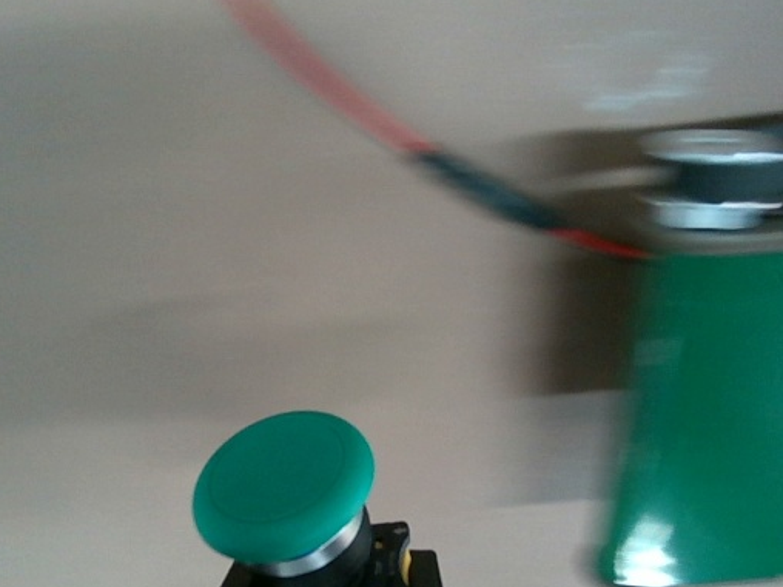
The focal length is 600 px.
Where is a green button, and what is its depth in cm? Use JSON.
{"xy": [289, 481], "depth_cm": 12.5}
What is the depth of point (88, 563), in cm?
32.0
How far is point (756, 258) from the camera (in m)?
0.165
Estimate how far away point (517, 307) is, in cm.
24.8
